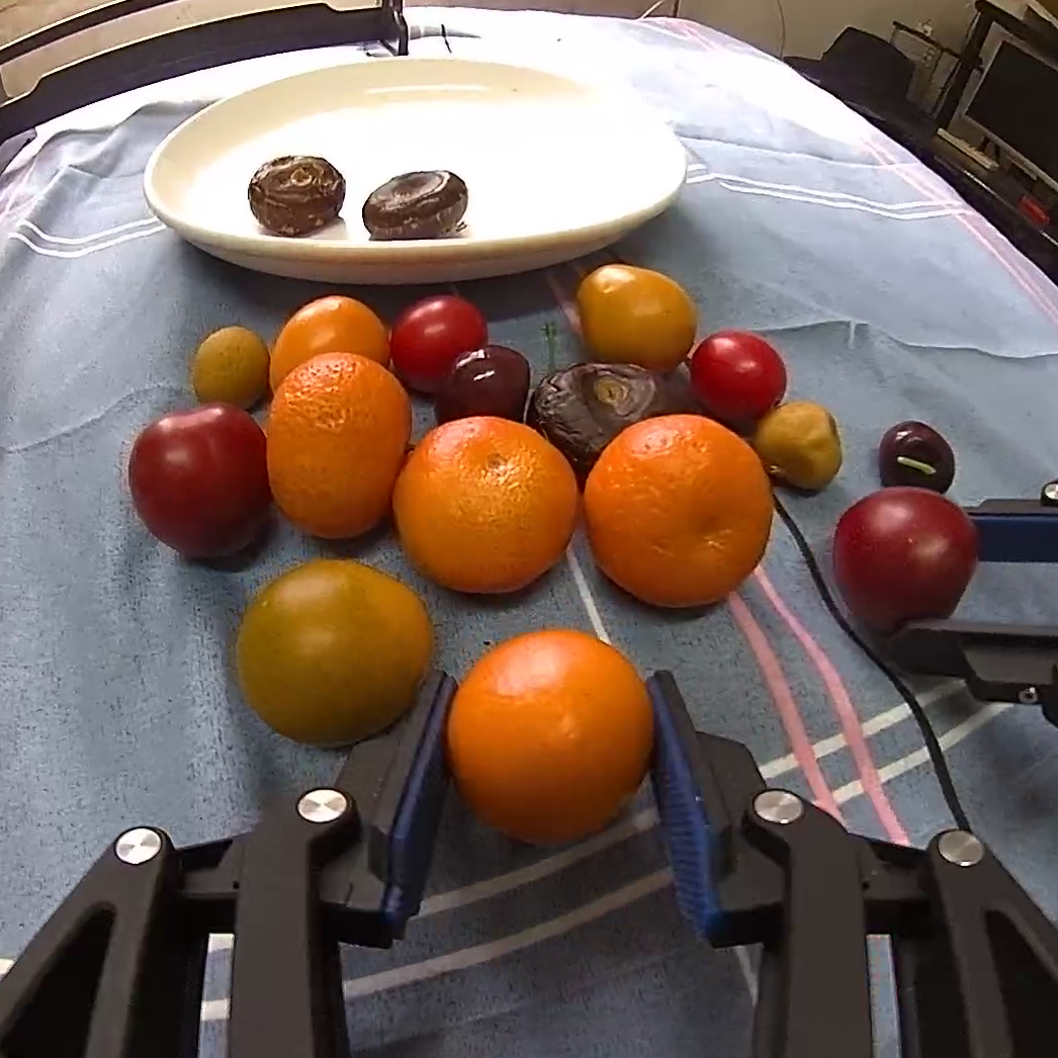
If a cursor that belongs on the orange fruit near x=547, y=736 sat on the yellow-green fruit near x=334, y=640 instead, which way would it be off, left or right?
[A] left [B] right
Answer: A
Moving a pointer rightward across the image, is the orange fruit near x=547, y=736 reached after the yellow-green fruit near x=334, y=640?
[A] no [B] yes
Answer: B
